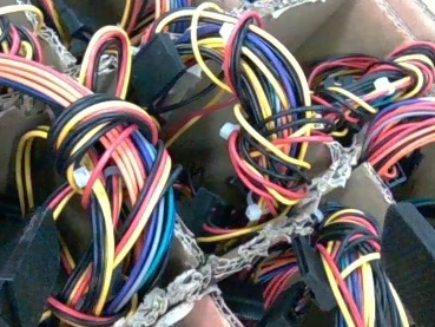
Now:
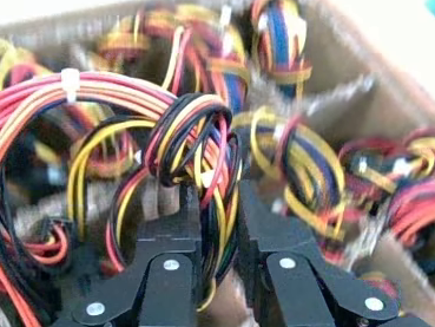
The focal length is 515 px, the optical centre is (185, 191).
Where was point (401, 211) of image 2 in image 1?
[381, 138]
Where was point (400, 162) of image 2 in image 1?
[381, 81]
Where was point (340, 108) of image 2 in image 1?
[312, 17]
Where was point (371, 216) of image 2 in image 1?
[345, 145]
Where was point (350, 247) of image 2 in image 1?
[317, 181]
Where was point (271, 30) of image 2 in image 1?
out of view
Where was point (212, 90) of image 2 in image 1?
out of view
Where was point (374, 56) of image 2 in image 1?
out of view
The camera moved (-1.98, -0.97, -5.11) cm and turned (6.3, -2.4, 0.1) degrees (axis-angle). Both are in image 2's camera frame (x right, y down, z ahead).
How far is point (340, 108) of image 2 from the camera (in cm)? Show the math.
Match in image 1: (312, 17)
Lens distortion: small
Corrected for the turn = (312, 17) rotated by (-6.3, 2.4, -0.1) degrees = (331, 76)
Disparity in y = 76 - 108 = -32 px
Pixels from centre = 76 - 191 = -115 px
Depth = (focal length × move down - pixels from centre × move ahead) / disparity = (515 × (-0.97) - (-115) × (-5.11)) / (-32) = (-499.55 - 587.65) / (-32) = -1087.2 / (-32) = 34.0 cm
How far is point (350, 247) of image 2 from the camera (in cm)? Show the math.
Match in image 1: (317, 181)
Lens distortion: small
Corrected for the turn = (317, 181) rotated by (-6.3, 2.4, -0.1) degrees = (341, 238)
Disparity in x = 341 - 350 = -9 px, too small to triangulate
Estimated depth ≈ 25.6 cm
